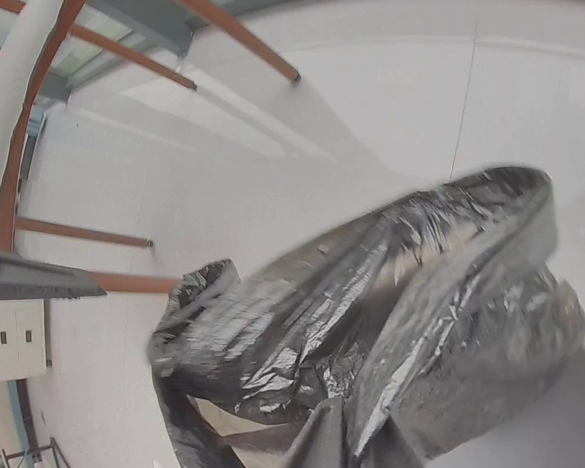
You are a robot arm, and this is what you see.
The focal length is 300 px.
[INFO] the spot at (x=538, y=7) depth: 30.5 centimeters.
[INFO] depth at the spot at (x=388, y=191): 43.1 centimeters.
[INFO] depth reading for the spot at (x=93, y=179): 110.6 centimeters.
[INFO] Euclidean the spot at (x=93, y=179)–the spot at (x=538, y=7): 143.3 centimeters.
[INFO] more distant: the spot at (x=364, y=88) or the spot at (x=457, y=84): The spot at (x=364, y=88).
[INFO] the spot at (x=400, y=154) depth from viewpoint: 42.5 centimeters.
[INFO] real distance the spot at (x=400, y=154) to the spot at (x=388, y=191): 5.9 centimeters.
